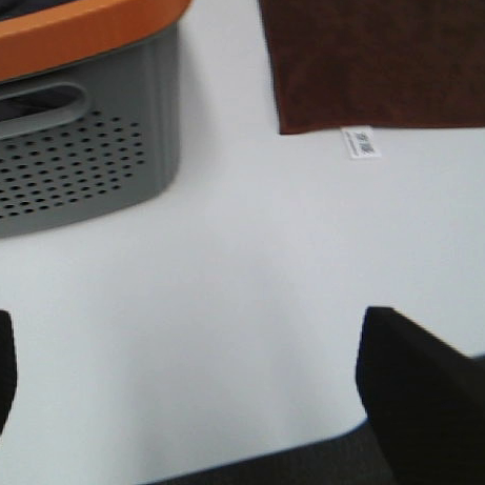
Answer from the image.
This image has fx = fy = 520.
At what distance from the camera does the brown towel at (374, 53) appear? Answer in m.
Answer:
Approx. 0.481 m.
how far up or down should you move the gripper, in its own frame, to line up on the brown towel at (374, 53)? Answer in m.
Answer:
Up: 0.036 m.
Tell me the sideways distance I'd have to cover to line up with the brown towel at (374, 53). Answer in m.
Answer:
Right: 0.178 m.
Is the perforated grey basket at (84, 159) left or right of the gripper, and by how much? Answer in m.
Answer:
Left: 0.061 m.
